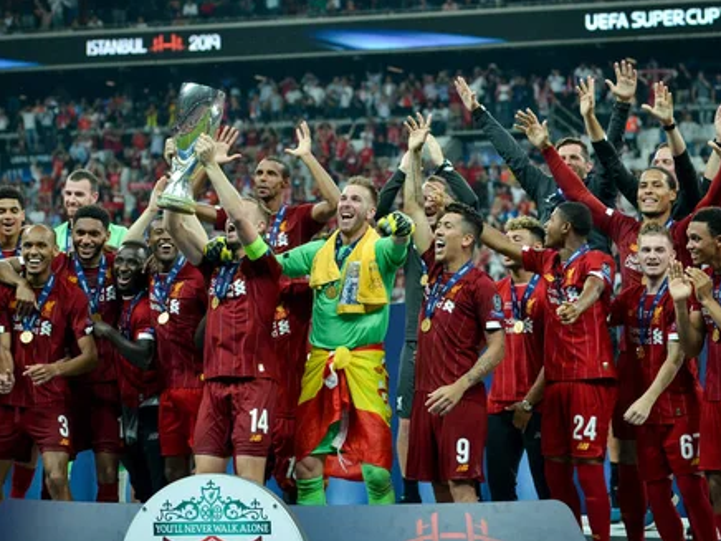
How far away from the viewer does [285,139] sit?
28.9 metres

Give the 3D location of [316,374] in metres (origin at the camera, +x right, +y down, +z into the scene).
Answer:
(-0.23, 0.55, 7.50)

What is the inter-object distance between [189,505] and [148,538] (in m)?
0.25

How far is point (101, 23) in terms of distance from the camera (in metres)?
31.9

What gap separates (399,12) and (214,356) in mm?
22948

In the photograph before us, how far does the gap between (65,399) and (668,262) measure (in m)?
3.47

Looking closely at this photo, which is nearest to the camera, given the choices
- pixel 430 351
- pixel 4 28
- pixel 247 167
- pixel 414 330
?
pixel 430 351

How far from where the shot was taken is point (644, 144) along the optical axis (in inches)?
979

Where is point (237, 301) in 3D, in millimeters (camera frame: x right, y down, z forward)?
(-643, 164, 7370)

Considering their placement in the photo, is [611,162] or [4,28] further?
[4,28]

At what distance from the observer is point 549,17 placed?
2805cm

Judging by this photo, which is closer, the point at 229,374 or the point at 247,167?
the point at 229,374

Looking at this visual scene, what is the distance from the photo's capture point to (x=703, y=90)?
26.7m

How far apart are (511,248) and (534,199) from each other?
94 cm

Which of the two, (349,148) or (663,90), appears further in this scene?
(349,148)

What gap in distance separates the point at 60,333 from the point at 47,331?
8cm

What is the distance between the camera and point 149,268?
325 inches

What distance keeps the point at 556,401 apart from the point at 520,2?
22.5m

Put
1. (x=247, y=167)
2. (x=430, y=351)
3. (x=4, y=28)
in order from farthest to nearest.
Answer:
(x=4, y=28)
(x=247, y=167)
(x=430, y=351)

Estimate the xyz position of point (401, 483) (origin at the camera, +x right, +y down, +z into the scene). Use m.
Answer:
(0.31, 1.61, 10.64)

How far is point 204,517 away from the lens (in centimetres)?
618

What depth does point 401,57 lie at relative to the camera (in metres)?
31.0

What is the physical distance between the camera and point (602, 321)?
747 cm
